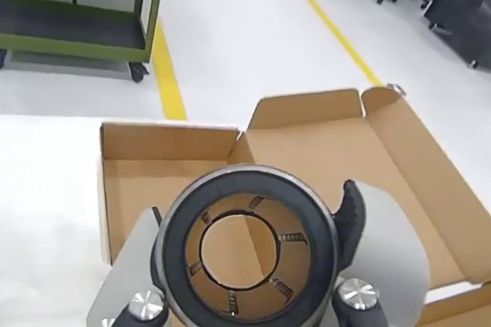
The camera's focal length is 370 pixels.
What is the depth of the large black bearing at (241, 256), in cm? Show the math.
Real span ~ 4.9 cm
Opposite edges: (153, 256), (337, 256)
Span in the image = 337 - 153 = 184 px
Depth = focal length * real span / span in the image = 370 * 4.9 / 184 = 9.9 cm
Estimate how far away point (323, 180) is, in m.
0.52
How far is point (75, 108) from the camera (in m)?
1.48
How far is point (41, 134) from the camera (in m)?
0.56
